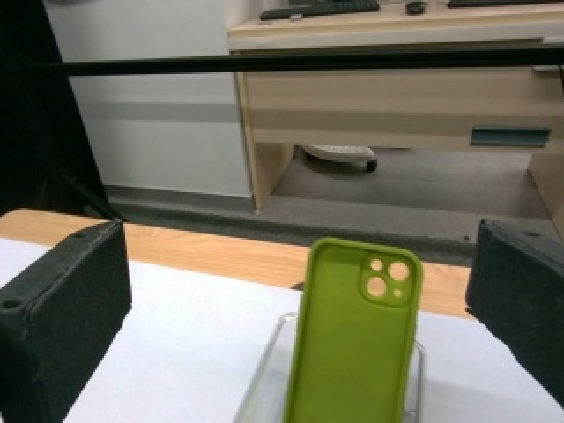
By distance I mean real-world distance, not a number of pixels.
- distance pixel (559, 55) to pixel (80, 205): 1.65 m.
- pixel (446, 201) z-depth: 1.67 m.
- pixel (446, 201) to pixel (44, 178) straight line: 1.65 m.
- pixel (383, 39) distance from pixel (16, 185): 1.40 m.
